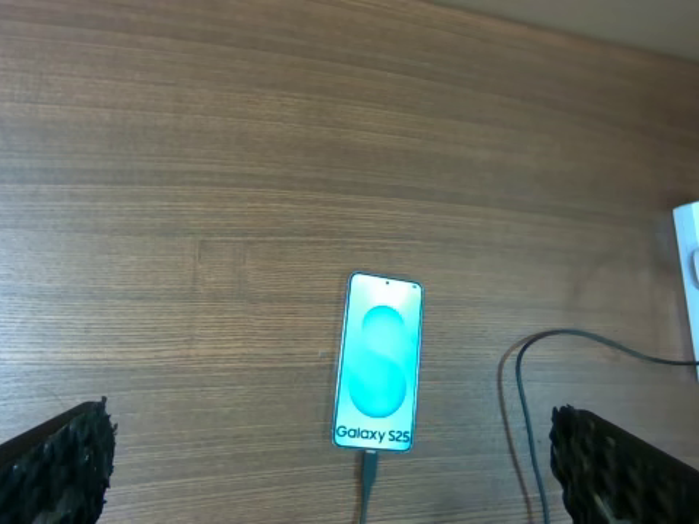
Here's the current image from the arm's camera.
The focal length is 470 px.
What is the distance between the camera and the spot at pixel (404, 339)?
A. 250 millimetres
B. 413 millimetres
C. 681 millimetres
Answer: B. 413 millimetres
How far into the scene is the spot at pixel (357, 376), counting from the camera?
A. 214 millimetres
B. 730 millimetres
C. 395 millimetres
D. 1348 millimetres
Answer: C. 395 millimetres
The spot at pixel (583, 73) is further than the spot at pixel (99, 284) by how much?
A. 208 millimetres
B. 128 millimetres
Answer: A. 208 millimetres
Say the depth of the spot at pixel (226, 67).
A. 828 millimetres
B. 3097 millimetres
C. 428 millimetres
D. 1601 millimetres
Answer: C. 428 millimetres
